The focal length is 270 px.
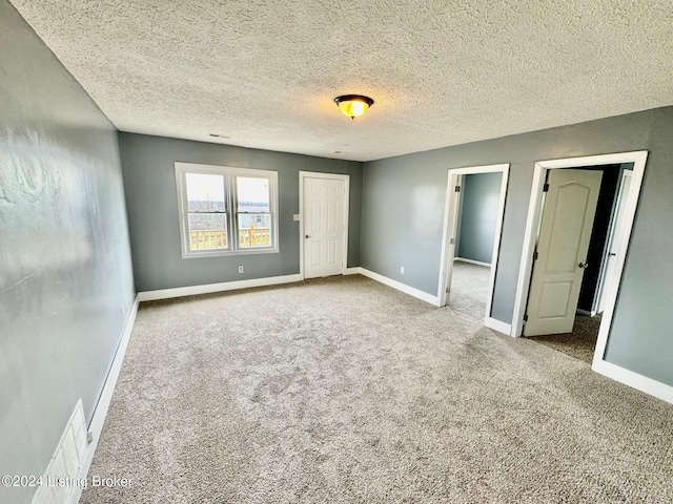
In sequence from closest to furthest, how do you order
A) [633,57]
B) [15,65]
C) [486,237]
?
[15,65] → [633,57] → [486,237]

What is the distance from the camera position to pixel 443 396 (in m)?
2.22

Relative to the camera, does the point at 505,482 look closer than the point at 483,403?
Yes

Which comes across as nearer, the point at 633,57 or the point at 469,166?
the point at 633,57

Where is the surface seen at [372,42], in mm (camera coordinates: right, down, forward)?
(194, -1121, 1452)

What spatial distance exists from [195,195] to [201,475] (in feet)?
12.3

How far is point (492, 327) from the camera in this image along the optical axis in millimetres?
3520

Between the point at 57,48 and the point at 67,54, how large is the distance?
0.06 metres

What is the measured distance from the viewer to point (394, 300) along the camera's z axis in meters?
4.44

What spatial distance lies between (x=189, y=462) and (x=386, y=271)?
13.9 ft

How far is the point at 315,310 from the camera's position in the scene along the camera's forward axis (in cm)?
398

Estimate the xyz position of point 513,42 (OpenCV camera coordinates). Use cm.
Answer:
(92, -109, 142)

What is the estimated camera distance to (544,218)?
9.98 feet

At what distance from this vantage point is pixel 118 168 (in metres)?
3.38

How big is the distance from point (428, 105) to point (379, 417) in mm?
2550

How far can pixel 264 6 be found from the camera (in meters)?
1.20

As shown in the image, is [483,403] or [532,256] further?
[532,256]

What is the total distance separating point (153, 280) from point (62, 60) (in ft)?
10.2

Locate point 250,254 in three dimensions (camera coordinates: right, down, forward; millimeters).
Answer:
(-1517, 47, 4812)

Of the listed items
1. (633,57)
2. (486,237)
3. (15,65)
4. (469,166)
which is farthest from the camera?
(486,237)

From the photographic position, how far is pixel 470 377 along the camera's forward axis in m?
2.48

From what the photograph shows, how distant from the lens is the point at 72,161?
70.4 inches

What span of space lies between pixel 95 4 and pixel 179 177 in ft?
10.3
